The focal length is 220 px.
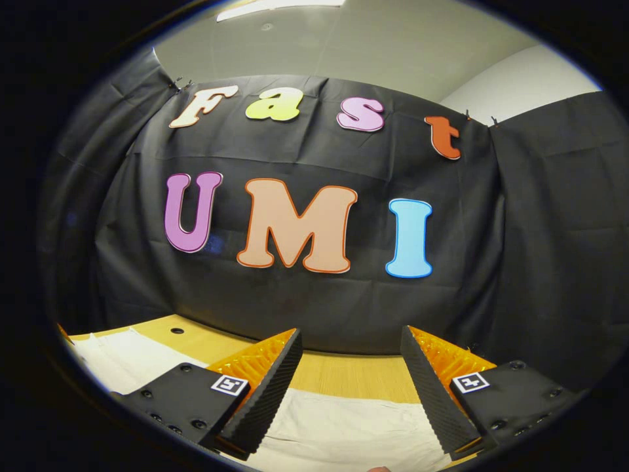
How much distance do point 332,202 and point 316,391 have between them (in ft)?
1.952

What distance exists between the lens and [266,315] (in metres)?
0.597

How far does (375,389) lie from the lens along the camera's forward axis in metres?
0.383

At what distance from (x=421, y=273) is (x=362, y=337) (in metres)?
0.311

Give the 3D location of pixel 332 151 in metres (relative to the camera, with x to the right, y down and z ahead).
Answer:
(0.050, -0.318, 0.645)

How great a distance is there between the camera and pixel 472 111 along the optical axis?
3.416 ft

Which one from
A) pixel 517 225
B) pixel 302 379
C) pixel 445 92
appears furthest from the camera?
pixel 445 92

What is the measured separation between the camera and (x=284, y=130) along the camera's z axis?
25.98 inches

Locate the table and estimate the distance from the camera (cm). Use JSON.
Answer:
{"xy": [337, 377], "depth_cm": 45.1}

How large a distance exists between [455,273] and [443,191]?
13.70 inches

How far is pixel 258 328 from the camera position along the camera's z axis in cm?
60.8

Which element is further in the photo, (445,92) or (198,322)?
(445,92)

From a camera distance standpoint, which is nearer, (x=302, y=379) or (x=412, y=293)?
(x=302, y=379)

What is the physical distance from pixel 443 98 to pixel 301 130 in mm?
2109

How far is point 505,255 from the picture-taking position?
614mm

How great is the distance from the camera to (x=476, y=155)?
2.268ft

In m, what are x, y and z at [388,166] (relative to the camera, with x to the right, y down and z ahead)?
(0.244, -0.273, 0.644)

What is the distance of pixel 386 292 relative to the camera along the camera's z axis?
590 millimetres
